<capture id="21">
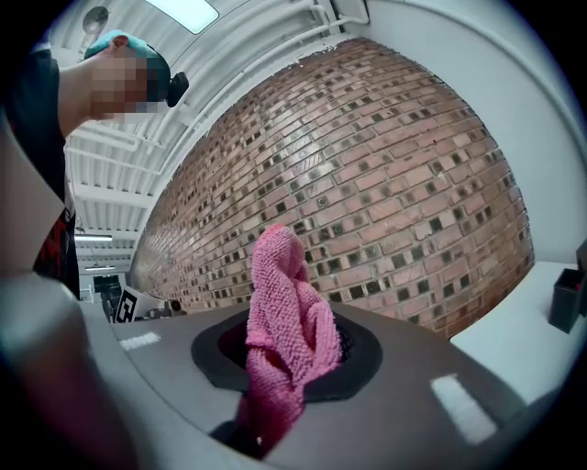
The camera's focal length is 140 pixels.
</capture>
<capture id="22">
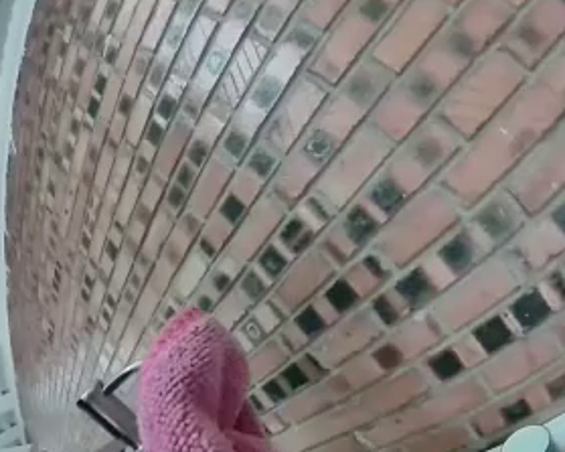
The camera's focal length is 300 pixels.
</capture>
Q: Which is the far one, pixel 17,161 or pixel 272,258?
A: pixel 17,161
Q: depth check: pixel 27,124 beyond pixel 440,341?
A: yes
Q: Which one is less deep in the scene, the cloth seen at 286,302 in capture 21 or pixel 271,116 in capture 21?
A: the cloth seen at 286,302 in capture 21
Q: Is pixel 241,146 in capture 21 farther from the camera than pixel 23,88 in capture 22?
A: no
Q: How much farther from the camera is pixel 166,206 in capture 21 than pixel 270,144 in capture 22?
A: 779mm
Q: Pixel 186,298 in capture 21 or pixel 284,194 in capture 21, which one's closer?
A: pixel 284,194 in capture 21
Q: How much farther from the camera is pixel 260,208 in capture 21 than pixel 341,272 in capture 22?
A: 181mm
